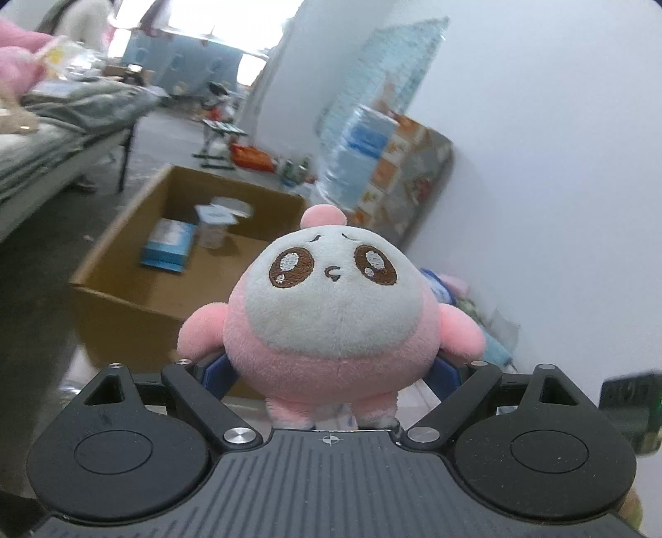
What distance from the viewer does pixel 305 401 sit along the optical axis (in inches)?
3.71

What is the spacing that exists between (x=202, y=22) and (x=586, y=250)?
4162 mm

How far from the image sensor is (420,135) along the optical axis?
33.09 inches

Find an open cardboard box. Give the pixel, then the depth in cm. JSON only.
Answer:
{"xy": [124, 285], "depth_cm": 33.7}

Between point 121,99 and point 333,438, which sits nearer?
point 333,438

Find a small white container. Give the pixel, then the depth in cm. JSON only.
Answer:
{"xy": [215, 227], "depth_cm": 49.7}

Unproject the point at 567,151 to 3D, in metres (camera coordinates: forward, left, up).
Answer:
(0.554, -0.571, 0.297)

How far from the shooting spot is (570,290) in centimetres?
51.7

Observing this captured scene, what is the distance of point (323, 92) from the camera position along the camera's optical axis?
89.73 inches

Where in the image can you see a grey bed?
[49,136]

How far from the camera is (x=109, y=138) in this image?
0.895 meters

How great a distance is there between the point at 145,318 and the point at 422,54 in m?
1.630

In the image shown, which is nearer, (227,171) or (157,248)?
(157,248)

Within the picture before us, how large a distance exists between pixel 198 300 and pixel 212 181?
0.763 ft

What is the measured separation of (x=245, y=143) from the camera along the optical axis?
2.427 m

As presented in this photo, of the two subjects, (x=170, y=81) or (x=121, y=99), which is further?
(x=170, y=81)

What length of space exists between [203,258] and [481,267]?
67.8cm

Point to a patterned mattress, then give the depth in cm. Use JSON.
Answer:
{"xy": [396, 174], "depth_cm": 92.1}

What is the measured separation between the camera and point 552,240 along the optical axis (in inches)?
22.79

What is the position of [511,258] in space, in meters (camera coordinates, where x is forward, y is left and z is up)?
(0.685, -0.446, 0.038)

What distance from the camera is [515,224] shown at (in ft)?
2.259

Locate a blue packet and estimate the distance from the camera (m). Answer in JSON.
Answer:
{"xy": [167, 248], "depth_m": 0.431}
